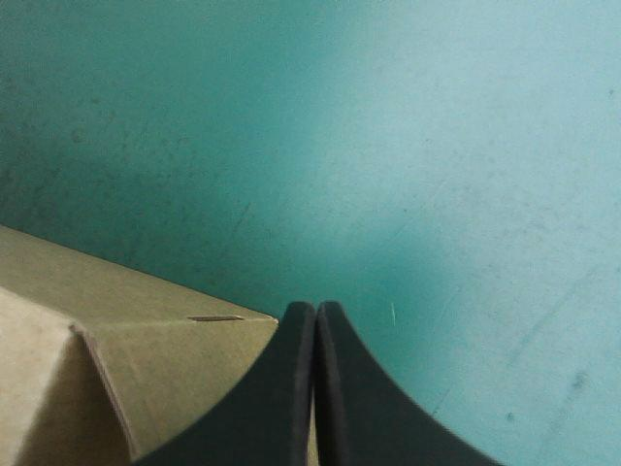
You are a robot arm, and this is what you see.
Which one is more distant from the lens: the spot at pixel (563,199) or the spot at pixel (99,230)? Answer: the spot at pixel (99,230)
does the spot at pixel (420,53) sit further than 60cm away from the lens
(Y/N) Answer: N
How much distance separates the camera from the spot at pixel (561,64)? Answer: 24.7cm
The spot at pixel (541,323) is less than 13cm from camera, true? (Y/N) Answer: N
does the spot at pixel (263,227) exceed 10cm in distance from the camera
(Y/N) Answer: Y
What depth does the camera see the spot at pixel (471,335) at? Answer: 24.9cm
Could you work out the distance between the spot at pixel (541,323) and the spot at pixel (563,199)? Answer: 6.3cm
